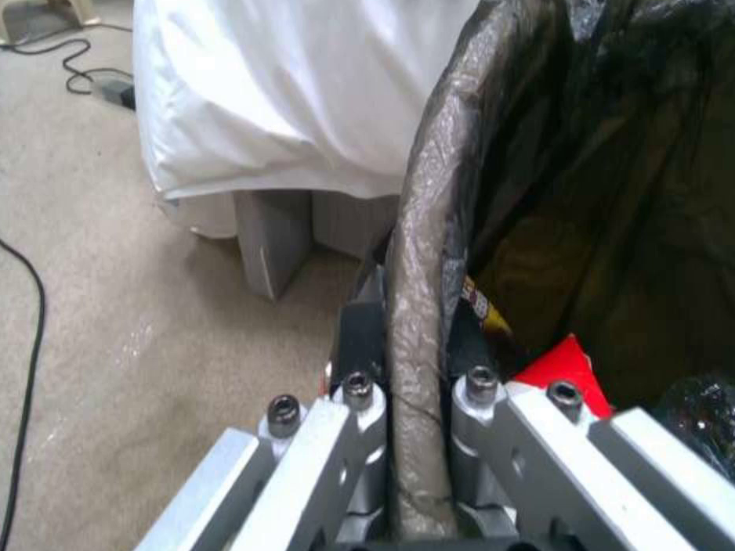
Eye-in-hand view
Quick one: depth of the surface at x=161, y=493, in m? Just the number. 0.451
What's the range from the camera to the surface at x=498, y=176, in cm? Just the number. 18.7
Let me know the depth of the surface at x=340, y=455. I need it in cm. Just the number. 8.2
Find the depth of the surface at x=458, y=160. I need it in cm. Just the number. 11.9
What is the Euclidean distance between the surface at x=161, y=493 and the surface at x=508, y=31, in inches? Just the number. 19.9
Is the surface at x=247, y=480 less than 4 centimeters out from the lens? Nope.
